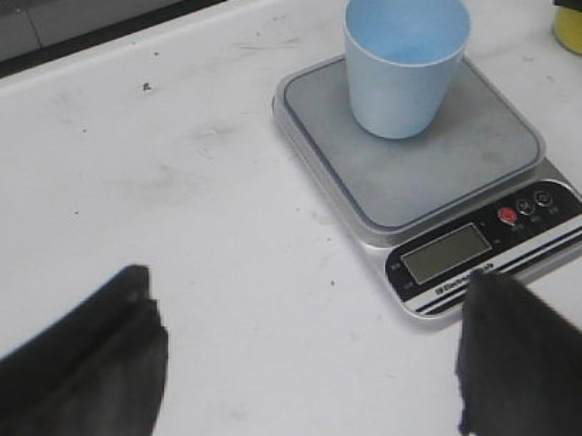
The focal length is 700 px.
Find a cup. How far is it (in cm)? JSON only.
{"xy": [407, 24], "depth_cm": 43.9}
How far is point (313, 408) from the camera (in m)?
0.390
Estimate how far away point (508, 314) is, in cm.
10.1
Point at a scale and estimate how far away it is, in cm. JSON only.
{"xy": [441, 204], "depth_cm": 43.2}
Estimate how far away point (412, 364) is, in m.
0.406
